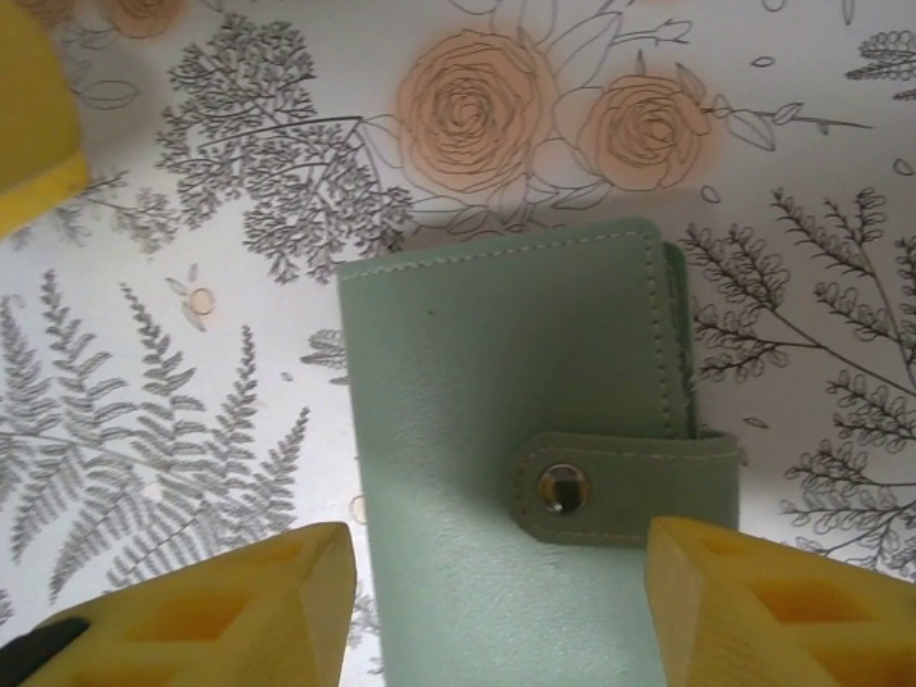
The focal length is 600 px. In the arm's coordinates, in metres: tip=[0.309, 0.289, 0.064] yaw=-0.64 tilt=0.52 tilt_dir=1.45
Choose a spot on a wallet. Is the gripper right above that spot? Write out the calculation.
Wallet: at (521, 362)
Going straight down, the gripper lands at: (532, 504)
Error right in the picture ~ -0.003 m
Error up in the picture ~ 0.028 m
Picture right, in the arm's axes = (cos(yaw), sin(yaw)) = (cos(-0.64), sin(-0.64)) = (0.802, -0.597)
Picture up, in the arm's axes = (-sin(yaw), cos(yaw)) = (0.597, 0.802)
Move = error right * picture right + error up * picture up = -0.003 * (0.802, -0.597) + 0.028 * (0.597, 0.802) = (0.014, 0.024) m
Goal = tip + move = (0.309, 0.289) + (0.014, 0.024) = (0.323, 0.313) m
Distance to move = sqrt(0.014**2 + 0.024**2) = 0.028 m
Lined up (within 0.02 m)? 0.028 >= 0.02, so no
